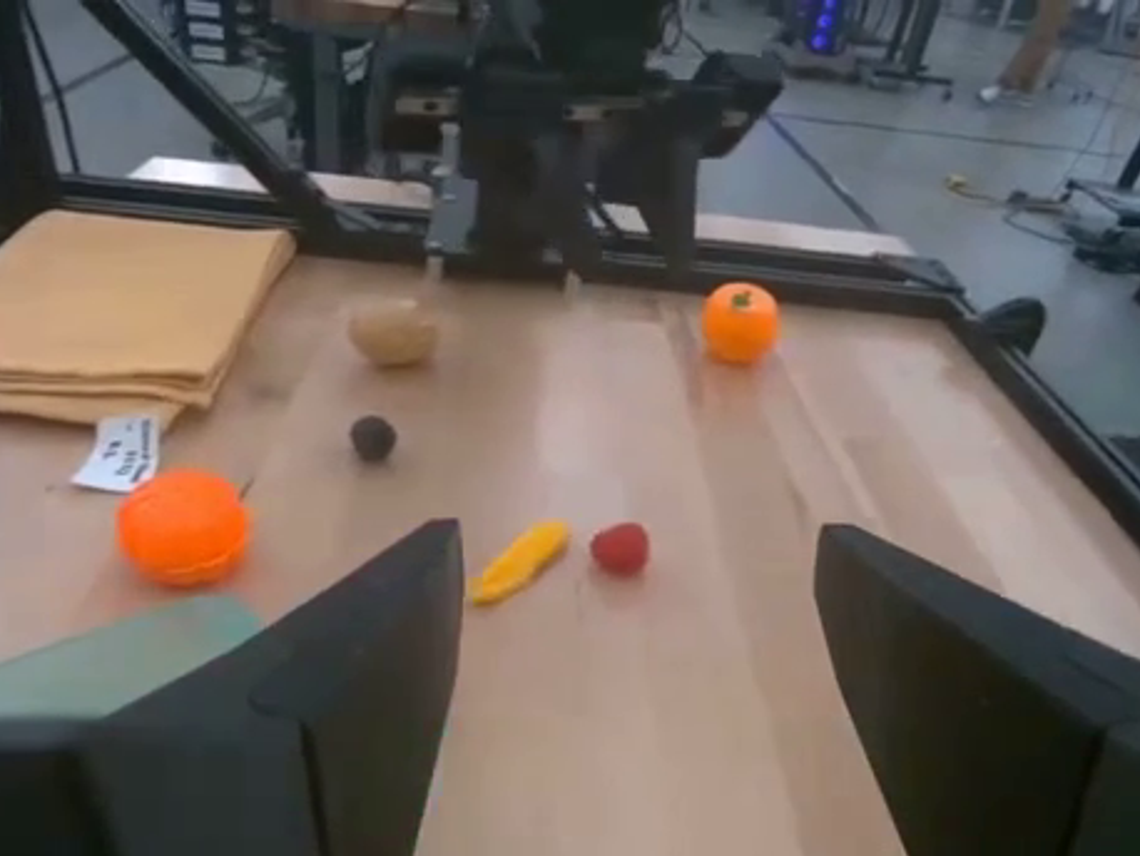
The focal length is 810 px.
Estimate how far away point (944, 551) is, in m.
0.419
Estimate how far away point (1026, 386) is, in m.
0.553
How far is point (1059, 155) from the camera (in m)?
4.715
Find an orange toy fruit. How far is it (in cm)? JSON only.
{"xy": [182, 526], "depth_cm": 32.8}
